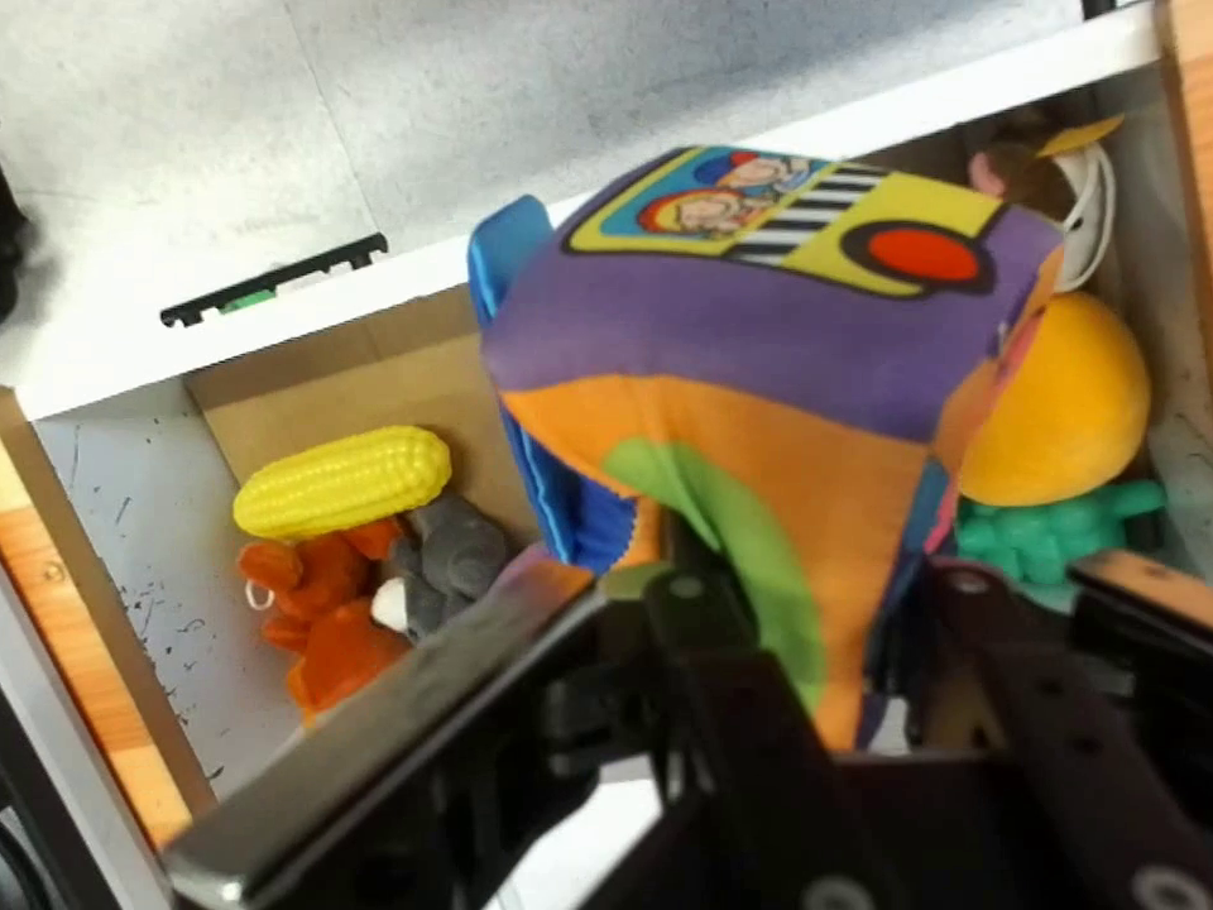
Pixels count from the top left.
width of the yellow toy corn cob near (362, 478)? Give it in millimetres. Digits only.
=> 32
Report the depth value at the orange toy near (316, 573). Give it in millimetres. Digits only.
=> 346
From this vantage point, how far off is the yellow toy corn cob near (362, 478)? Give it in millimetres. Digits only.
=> 332
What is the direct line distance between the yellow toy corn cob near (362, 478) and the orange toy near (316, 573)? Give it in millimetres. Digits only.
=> 44
